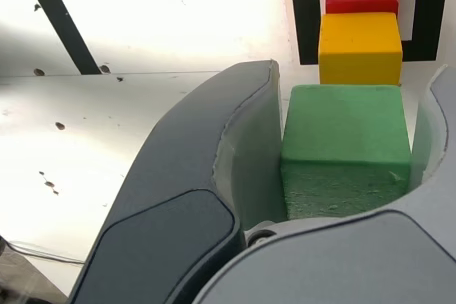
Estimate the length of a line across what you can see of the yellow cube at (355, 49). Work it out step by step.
True span ≈ 3.9 cm
Edges: (319, 49), (401, 49)
Span in pixels = 401 − 319 = 82 px
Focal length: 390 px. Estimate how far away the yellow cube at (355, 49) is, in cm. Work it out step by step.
Depth = focal length × true span ÷ span in pixels = 390 × 3.9 ÷ 82 = 18.5 cm
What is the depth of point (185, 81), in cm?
32.2
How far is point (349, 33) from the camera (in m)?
0.201
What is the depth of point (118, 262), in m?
0.065
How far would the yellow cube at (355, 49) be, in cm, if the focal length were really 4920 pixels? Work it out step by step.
Depth = focal length × true span ÷ span in pixels = 4920 × 3.9 ÷ 82 = 234.0 cm
